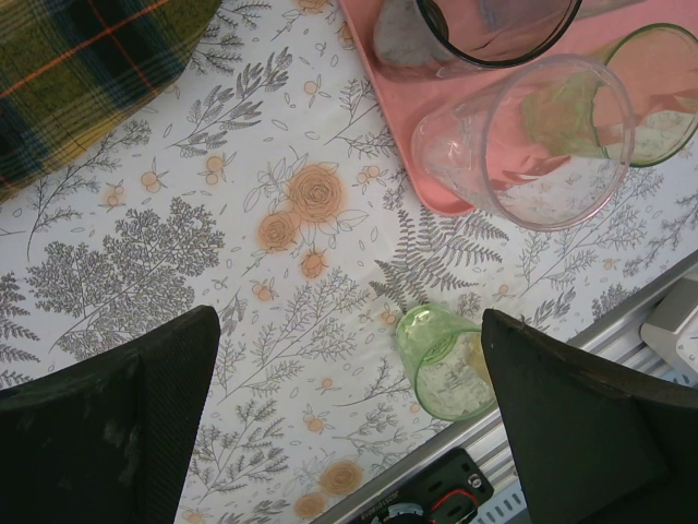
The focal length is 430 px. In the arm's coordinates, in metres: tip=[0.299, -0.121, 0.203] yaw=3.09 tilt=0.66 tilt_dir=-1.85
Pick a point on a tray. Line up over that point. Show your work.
Tray: pixel (406, 100)
Where the gripper would land: (307, 231)
Gap right in the image ≈ 0.076 m
Gap up in the image ≈ 0.098 m
Image right, in the arm's axes = (cos(yaw), sin(yaw)) = (cos(3.09), sin(3.09)) = (-0.999, 0.052)
Image up, in the arm's axes = (-sin(yaw), cos(yaw)) = (-0.052, -0.999)
Move = gap right × image right + gap up × image up = 0.076 × (-0.999, 0.052) + 0.098 × (-0.052, -0.999) = (-0.081, -0.094) m
New position = tip + move = (0.299, -0.121) + (-0.081, -0.094) = (0.218, -0.215) m
Length of the move = √((-0.081)² + (-0.094)²) = 0.124 m
Lined up already (within 0.02 m)? 0.124 ≥ 0.02, so no
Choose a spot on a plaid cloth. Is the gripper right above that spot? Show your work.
Plaid cloth: pixel (83, 62)
Where the gripper would land: (307, 231)
Gap right in the image ≈ -0.134 m
Gap up in the image ≈ 0.112 m
Image right, in the arm's axes = (cos(yaw), sin(yaw)) = (cos(3.09), sin(3.09)) = (-0.999, 0.052)
Image up, in the arm's axes = (-sin(yaw), cos(yaw)) = (-0.052, -0.999)
Move = gap right × image right + gap up × image up = -0.134 × (-0.999, 0.052) + 0.112 × (-0.052, -0.999) = (0.128, -0.119) m
New position = tip + move = (0.299, -0.121) + (0.128, -0.119) = (0.427, -0.240) m
Length of the move = √(0.128² + (-0.119)²) = 0.175 m
Lined up (within 0.02 m)? 0.175 ≥ 0.02, so no
